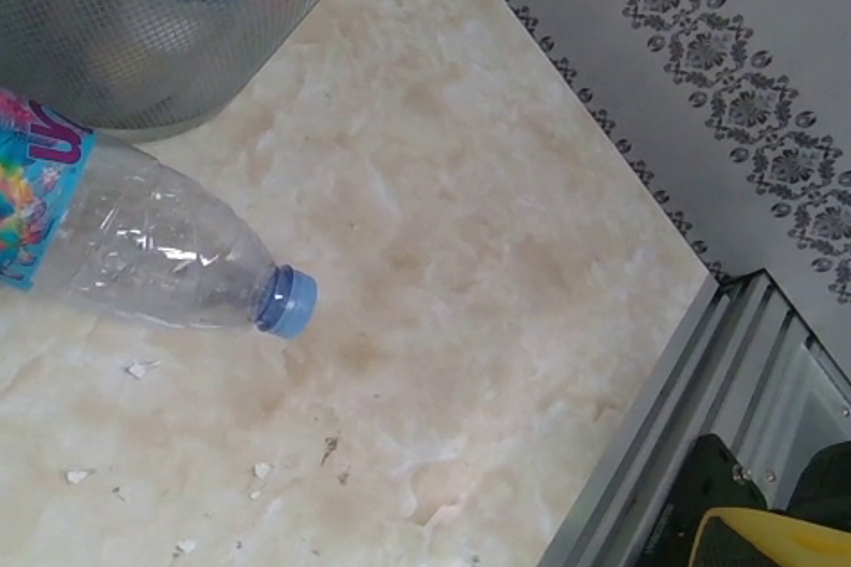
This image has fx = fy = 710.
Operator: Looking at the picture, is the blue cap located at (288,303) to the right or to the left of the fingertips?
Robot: left
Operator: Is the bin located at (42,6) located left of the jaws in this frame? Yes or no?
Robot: yes
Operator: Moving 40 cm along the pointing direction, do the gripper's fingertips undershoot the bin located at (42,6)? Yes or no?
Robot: no
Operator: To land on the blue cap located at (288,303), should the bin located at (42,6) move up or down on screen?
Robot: down
